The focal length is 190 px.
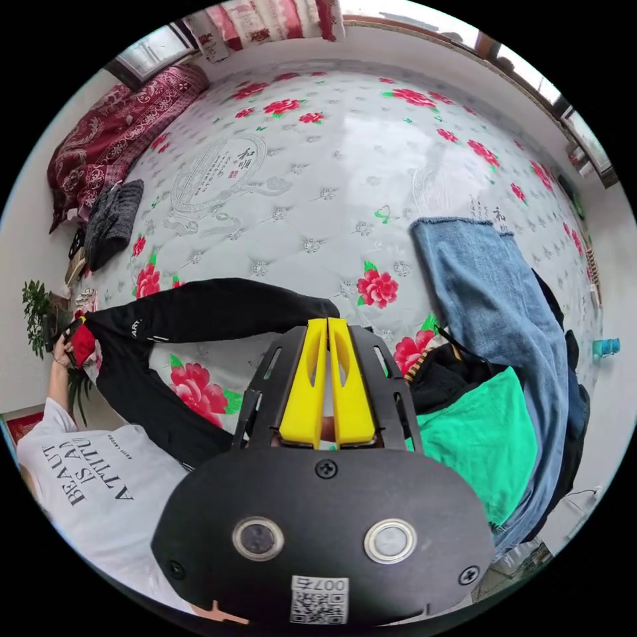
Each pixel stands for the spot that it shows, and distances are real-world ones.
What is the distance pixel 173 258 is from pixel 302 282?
425 mm

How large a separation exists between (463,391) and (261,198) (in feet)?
2.130

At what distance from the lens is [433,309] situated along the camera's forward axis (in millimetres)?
378

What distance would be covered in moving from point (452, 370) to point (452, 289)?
176 mm

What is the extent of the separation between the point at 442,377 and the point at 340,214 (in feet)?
1.377

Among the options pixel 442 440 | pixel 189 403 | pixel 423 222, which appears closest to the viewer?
pixel 442 440

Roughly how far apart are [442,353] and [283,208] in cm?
49.9

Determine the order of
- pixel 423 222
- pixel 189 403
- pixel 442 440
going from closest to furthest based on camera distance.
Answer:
pixel 442 440 → pixel 423 222 → pixel 189 403

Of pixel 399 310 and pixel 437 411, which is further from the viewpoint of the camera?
pixel 399 310

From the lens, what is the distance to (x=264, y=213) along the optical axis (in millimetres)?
417

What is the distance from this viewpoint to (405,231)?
38.5 centimetres

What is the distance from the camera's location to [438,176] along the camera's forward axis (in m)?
0.374

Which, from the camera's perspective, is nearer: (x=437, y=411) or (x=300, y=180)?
(x=437, y=411)

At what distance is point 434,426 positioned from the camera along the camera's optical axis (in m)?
0.284

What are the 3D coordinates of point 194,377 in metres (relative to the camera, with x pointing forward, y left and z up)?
(0.429, 0.340, -0.142)

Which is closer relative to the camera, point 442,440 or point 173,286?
point 442,440

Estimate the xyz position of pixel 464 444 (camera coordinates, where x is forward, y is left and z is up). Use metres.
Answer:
(0.229, -0.260, -0.215)

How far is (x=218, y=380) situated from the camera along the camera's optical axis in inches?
16.58

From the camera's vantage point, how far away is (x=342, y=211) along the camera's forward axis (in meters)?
0.399

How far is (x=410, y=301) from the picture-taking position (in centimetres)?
38.4

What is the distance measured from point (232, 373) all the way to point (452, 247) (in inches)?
24.36

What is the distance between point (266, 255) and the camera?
414 millimetres

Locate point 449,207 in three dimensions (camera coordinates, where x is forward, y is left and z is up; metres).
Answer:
(0.373, -0.355, 0.320)
